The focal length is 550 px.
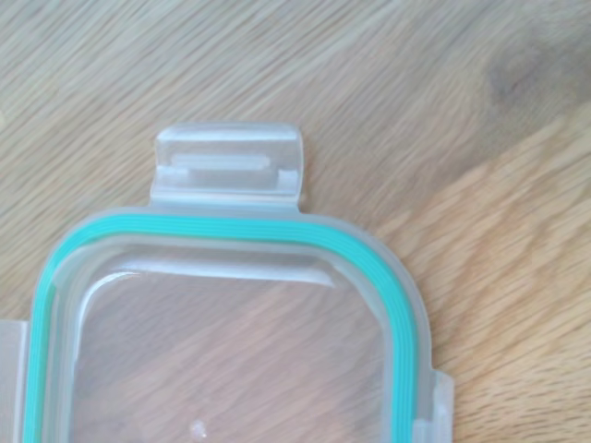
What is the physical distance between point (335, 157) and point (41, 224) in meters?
0.108

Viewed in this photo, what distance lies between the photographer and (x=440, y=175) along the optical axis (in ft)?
0.502

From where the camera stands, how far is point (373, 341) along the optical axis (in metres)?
0.156

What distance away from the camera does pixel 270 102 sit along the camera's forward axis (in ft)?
0.558

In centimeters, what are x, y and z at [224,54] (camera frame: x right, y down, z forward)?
(-2.5, -5.4, 17.6)

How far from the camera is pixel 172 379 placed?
0.577 ft

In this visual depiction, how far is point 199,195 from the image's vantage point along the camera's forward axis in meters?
0.175

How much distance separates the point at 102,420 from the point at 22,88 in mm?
120

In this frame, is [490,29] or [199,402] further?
[199,402]

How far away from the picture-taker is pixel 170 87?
0.182 metres

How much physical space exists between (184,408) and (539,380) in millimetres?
104

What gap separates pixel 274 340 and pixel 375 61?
0.087 meters

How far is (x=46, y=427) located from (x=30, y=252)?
2.37 inches

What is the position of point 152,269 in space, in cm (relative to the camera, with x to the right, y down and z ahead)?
(-4.9, 1.5, 18.0)

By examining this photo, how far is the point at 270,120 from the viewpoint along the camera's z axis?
17.0 centimetres

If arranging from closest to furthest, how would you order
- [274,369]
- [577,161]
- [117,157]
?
[577,161] < [274,369] < [117,157]

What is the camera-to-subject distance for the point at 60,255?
18.8cm

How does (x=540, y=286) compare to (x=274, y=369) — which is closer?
(x=540, y=286)

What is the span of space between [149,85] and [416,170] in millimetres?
93

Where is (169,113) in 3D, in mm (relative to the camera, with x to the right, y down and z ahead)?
(-44, -37, 181)

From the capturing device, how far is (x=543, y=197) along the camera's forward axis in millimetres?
145

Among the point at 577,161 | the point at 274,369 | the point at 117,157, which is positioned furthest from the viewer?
the point at 117,157
